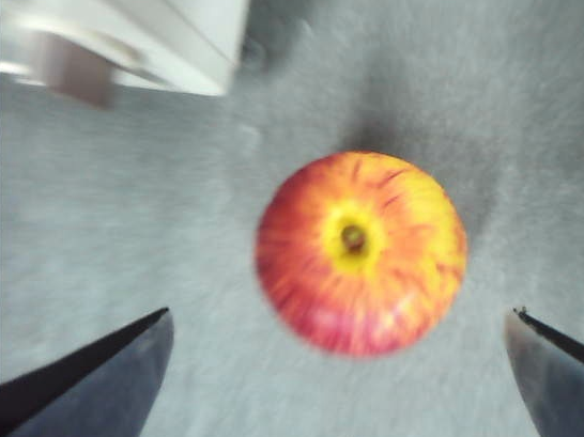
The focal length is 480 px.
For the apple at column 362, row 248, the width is 71 millimeters.
